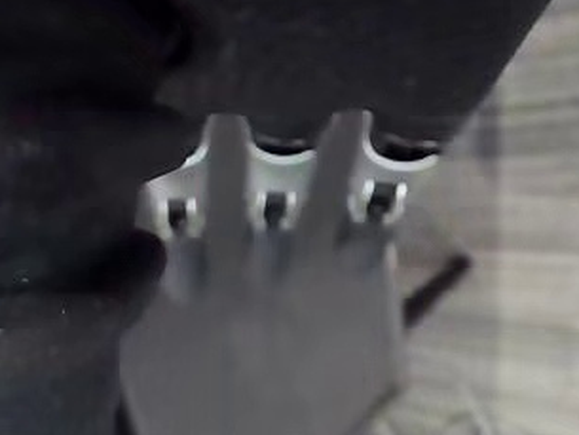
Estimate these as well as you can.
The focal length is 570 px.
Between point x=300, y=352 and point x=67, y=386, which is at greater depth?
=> Point x=300, y=352.
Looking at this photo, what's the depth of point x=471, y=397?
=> 32.8 in.
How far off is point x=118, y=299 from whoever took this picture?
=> 2.4 in.
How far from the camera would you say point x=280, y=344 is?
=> 16.2 in.
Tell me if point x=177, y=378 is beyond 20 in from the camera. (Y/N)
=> N.
